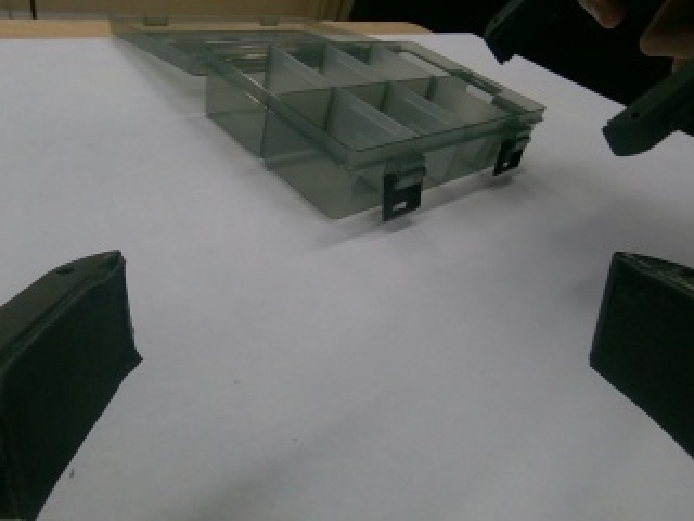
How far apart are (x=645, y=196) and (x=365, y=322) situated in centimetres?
29.4

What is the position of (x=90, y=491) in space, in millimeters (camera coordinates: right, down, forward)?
(-70, 63, 123)

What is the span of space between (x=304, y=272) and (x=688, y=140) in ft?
1.637

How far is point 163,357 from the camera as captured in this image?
160 mm

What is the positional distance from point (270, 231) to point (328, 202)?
36 mm

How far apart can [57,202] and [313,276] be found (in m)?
0.121

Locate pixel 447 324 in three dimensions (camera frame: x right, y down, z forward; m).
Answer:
(0.044, 0.028, 0.211)

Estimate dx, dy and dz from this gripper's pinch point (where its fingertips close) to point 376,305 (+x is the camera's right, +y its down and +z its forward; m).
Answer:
(0.011, 0.017, 0.096)

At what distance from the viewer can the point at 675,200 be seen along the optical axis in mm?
385

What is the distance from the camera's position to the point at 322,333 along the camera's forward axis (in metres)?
0.188

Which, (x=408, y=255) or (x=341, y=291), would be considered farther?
(x=408, y=255)

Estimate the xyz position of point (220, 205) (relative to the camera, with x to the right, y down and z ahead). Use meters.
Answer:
(-0.064, -0.028, 0.232)

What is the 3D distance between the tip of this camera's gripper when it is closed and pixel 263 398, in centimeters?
7.2

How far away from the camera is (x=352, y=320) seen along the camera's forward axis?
0.197 m

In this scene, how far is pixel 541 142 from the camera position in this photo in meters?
0.410

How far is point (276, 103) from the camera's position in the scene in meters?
0.240

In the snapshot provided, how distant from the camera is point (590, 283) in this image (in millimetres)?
266

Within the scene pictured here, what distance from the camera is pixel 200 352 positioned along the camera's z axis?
0.543 ft

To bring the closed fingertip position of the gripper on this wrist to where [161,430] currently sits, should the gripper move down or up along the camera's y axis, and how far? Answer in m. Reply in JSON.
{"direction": "down", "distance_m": 0.051}

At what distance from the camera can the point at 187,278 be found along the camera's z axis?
190 millimetres

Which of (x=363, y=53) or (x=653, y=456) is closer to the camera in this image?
(x=653, y=456)

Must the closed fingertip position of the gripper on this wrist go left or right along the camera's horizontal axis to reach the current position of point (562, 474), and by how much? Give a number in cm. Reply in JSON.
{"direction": "right", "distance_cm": 7.3}

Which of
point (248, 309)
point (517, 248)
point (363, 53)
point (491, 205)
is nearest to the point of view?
point (248, 309)

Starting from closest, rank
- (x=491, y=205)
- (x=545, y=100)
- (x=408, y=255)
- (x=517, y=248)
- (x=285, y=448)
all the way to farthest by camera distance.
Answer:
1. (x=285, y=448)
2. (x=408, y=255)
3. (x=517, y=248)
4. (x=491, y=205)
5. (x=545, y=100)

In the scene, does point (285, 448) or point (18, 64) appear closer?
point (285, 448)

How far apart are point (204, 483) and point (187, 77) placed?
0.289 metres

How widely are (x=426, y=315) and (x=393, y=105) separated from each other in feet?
0.515
